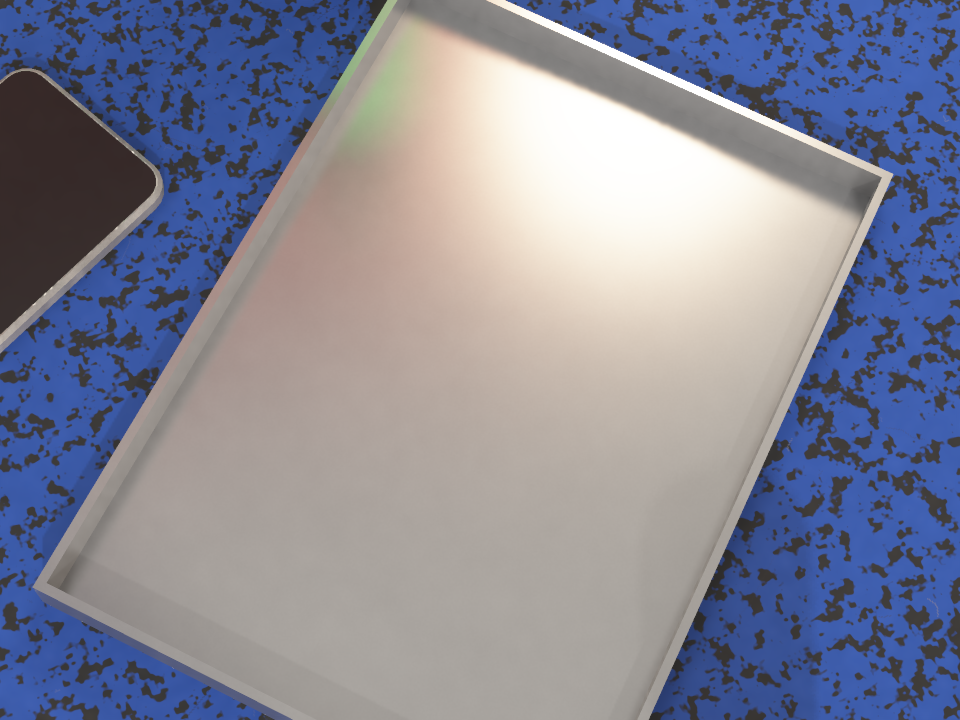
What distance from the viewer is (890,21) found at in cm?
65.4

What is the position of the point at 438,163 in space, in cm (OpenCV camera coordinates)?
(-1.5, -6.9, 61.9)

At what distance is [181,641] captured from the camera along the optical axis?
55.1cm

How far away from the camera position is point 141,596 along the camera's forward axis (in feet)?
1.824

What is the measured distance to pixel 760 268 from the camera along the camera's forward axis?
2.003 ft

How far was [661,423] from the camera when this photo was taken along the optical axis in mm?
587

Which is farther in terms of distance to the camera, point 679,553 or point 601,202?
point 601,202

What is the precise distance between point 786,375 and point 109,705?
0.247 metres

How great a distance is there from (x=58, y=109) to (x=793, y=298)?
0.264 meters

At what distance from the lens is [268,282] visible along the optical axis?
1.963 ft

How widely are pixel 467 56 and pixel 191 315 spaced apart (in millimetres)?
139

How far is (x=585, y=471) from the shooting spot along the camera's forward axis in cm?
57.9

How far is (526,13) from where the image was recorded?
625mm

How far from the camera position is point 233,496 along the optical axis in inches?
22.43

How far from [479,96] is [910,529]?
0.699 feet

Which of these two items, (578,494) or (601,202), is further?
(601,202)

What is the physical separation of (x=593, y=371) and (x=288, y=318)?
10.5 cm

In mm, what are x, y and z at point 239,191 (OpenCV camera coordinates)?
(-84, -59, 614)

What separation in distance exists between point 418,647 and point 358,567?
32 millimetres

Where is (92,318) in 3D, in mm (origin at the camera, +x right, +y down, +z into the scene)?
(-131, -14, 593)
